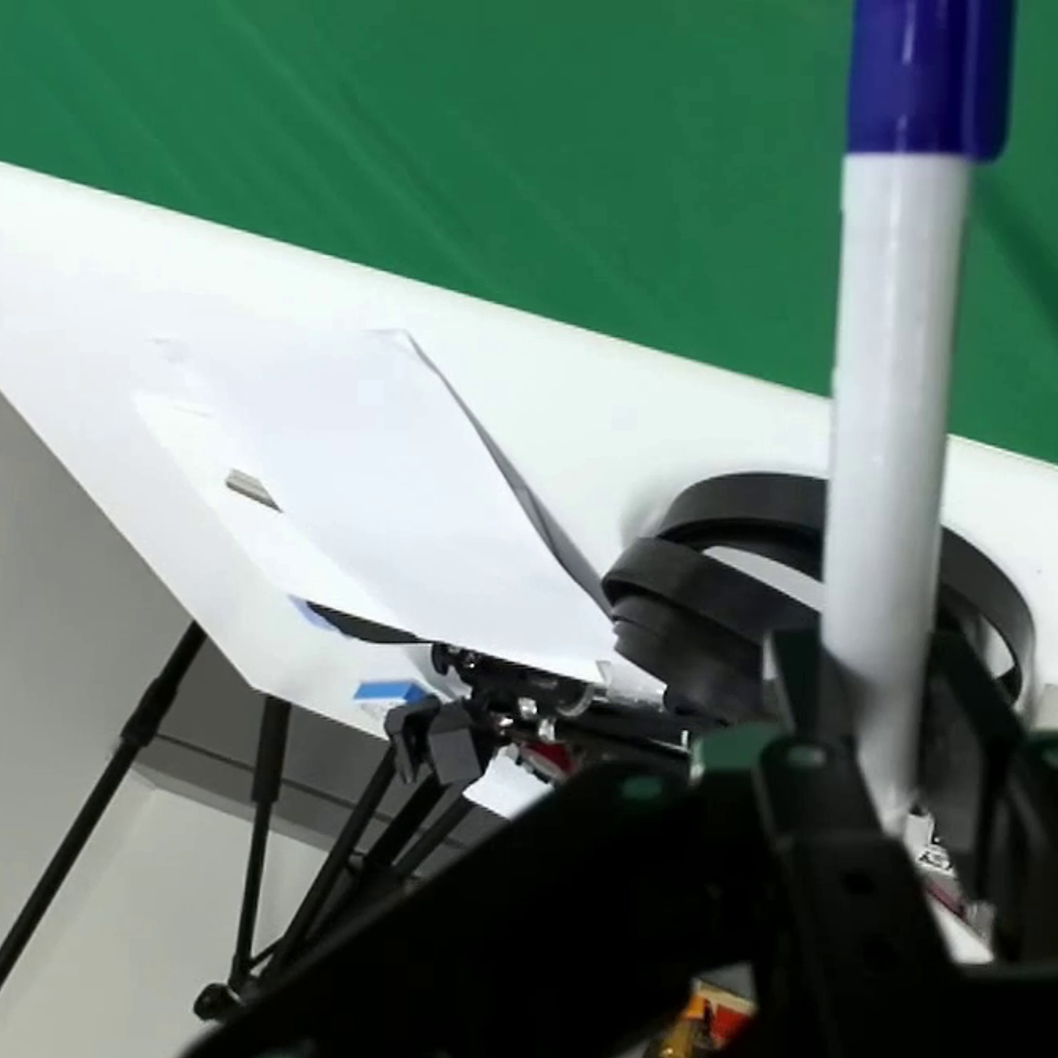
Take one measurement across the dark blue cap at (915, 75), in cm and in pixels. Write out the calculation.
Real span ≈ 1.8 cm
Edges: (851, 71), (1008, 81)
Span in pixels = sqrt((1008 - 851)^2 + (81 - 71)^2) = 157 px
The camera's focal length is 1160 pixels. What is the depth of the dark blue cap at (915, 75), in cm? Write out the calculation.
Depth = focal length * real span / span in pixels = 1160 * 1.8 / 157 = 13.3 cm
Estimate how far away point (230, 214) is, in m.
0.48
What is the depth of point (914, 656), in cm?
15.7
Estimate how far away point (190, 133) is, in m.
0.44
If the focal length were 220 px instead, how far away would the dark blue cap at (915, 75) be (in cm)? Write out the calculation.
Depth = focal length * real span / span in pixels = 220 * 1.8 / 157 = 2.5 cm
